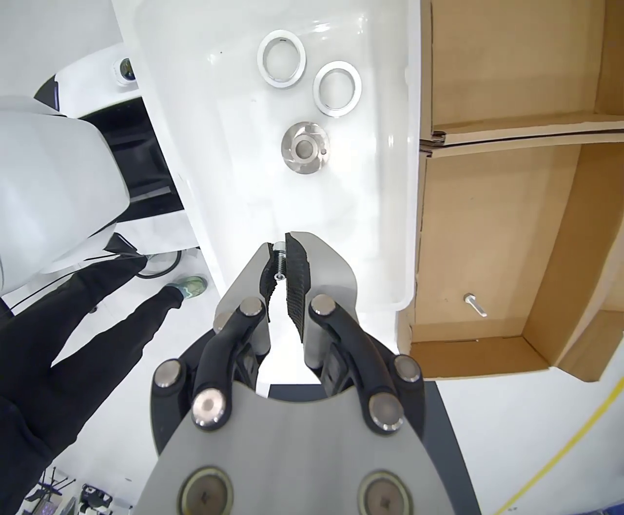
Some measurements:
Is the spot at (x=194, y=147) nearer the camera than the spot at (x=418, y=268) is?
yes
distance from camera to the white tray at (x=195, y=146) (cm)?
27.1cm
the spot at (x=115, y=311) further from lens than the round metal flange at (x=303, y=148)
yes
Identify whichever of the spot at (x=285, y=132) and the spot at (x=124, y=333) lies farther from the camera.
the spot at (x=124, y=333)
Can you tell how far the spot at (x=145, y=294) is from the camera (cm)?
139.4cm
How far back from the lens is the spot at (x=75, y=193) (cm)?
28.5cm
